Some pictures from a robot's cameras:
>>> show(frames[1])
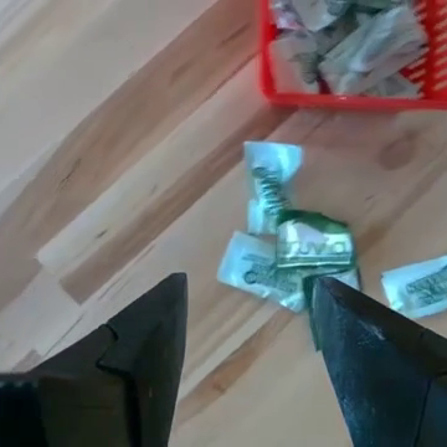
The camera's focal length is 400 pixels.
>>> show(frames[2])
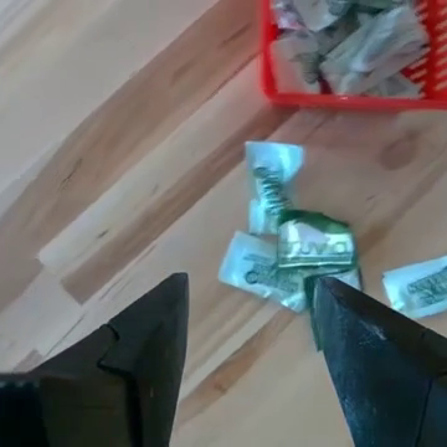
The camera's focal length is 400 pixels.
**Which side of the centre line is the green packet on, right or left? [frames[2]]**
right

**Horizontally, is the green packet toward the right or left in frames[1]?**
right

